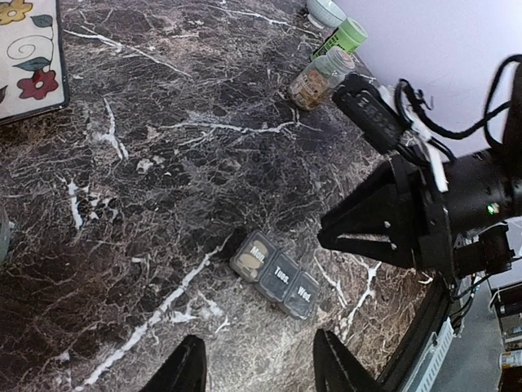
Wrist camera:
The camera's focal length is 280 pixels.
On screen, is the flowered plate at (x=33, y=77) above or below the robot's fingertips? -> Above
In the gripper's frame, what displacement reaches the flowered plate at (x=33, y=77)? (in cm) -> left: 20.6, then up: 11.2, then forward: 15.1
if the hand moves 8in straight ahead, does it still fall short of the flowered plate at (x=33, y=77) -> No
